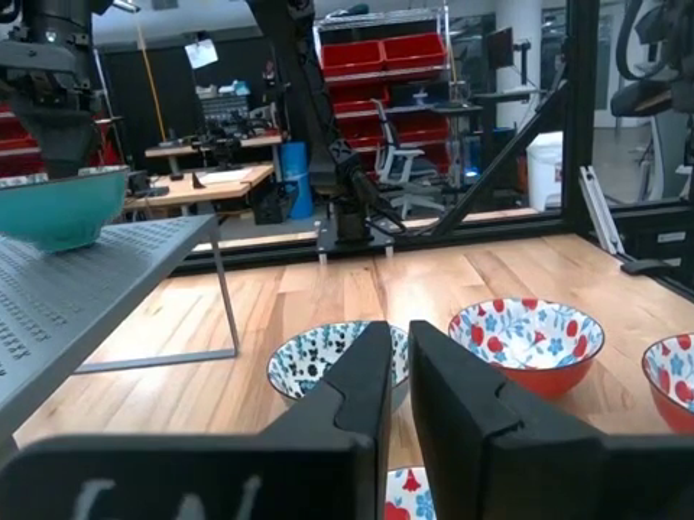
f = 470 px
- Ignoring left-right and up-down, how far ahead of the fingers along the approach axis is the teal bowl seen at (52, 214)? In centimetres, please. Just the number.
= 23.0
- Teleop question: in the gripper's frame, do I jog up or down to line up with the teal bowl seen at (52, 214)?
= down
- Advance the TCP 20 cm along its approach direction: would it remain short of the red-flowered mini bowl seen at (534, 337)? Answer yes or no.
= yes
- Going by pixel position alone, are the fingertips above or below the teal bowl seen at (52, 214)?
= below
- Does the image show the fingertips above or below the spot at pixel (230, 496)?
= above
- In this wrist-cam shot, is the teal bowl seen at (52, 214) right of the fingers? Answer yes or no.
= no
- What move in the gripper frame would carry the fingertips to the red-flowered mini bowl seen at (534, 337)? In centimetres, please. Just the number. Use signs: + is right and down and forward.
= [14.8, 15.2, 28.1]
